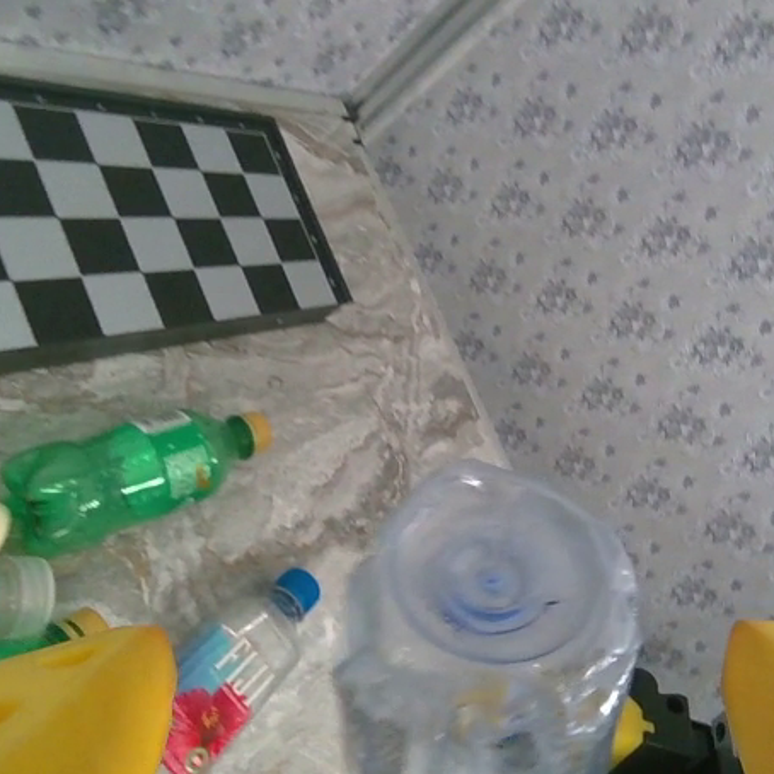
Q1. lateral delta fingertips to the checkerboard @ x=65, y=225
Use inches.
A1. 9.2 in left

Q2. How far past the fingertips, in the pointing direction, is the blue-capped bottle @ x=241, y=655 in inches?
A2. 8.4 in

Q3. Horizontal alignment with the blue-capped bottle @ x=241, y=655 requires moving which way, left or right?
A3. left

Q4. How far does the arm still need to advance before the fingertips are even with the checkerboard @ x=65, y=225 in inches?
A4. 13.6 in

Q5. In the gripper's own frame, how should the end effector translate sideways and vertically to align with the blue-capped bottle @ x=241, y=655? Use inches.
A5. 4.5 in left, then 8.6 in down

